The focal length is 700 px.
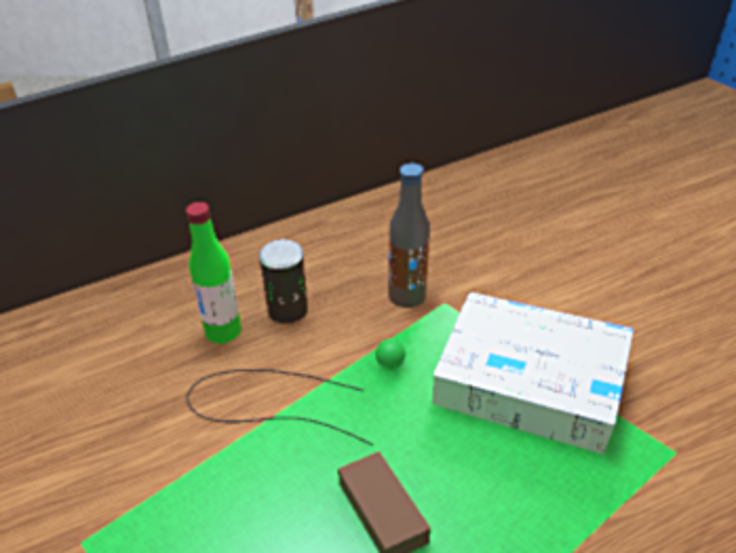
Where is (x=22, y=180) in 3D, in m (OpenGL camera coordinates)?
(-0.526, 0.148, -1.014)

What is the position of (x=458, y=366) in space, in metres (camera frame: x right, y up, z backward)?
(0.117, -0.119, -0.938)

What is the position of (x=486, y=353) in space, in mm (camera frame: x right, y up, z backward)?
(154, -104, -956)

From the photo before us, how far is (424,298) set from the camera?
3.701 ft

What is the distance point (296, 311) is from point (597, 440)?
456 millimetres

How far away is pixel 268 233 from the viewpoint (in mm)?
1279

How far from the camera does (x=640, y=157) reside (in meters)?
1.438

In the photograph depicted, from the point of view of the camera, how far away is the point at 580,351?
958mm

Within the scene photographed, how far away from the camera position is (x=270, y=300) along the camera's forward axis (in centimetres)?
106.3

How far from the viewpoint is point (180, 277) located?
3.888ft

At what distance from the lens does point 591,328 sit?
3.252 ft

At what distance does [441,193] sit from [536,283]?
296 millimetres

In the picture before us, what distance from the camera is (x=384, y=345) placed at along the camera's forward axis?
99.5cm

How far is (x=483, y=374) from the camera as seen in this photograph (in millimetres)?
927
